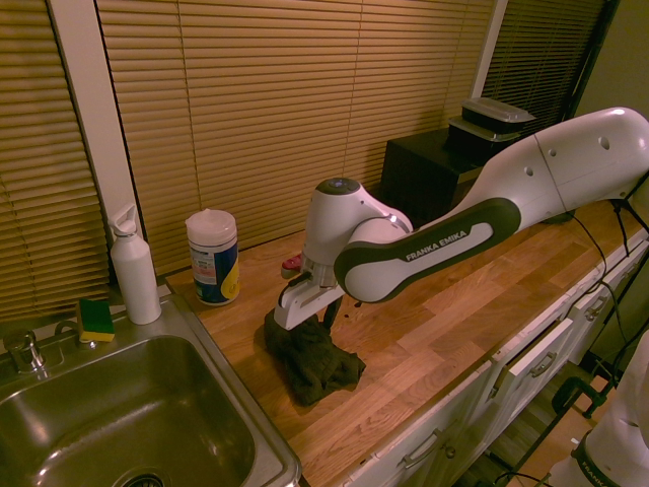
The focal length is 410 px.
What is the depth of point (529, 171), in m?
0.50
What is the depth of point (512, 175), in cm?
50.6
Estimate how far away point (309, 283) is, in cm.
70.6
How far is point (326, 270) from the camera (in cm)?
68.1
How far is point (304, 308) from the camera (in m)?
0.71
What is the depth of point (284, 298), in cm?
67.7
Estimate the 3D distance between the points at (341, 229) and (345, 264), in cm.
8.4
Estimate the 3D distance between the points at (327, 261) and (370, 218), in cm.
10.3
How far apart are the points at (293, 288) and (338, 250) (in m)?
0.10
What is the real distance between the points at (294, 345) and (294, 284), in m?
0.18
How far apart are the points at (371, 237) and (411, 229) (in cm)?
10.3
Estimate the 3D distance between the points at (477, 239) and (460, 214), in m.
0.04
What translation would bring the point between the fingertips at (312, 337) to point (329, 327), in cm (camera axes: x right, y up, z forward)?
3.4, 1.7, 1.7
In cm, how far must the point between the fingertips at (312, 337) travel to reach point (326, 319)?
4.7
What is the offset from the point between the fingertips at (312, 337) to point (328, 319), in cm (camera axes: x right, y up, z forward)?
3.1, 3.6, 1.0
